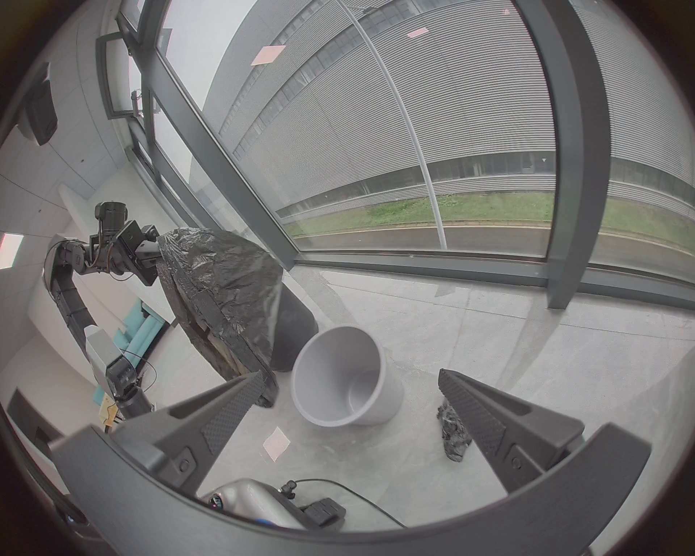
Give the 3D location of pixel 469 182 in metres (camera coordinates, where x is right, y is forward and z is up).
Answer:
(0.344, 0.433, 0.274)

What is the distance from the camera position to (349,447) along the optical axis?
0.416 m

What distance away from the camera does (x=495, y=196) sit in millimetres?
415

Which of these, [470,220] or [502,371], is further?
[470,220]

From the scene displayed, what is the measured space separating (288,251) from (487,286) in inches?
46.69

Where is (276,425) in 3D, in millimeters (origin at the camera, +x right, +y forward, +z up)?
(-263, 556, -537)

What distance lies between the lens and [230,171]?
2.970 ft

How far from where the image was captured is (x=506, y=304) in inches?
18.87

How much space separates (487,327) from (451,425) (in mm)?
308

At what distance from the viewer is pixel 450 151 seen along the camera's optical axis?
39.9 cm

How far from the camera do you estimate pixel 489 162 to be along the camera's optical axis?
359 millimetres

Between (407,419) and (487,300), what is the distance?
0.441m

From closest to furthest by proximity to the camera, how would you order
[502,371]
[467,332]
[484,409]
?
[484,409], [502,371], [467,332]

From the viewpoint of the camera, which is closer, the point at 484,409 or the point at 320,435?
the point at 484,409

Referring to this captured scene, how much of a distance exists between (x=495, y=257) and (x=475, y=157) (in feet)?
1.157

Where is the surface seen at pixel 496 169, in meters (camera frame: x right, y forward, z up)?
(0.389, 0.361, 0.286)

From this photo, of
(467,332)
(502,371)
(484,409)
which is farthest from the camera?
(467,332)

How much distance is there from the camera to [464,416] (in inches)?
2.39

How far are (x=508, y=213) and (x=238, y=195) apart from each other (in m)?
1.309

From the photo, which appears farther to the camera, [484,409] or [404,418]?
[404,418]

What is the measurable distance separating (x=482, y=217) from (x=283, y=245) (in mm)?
1159

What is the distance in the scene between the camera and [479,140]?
336 millimetres

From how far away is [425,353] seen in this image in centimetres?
52.7
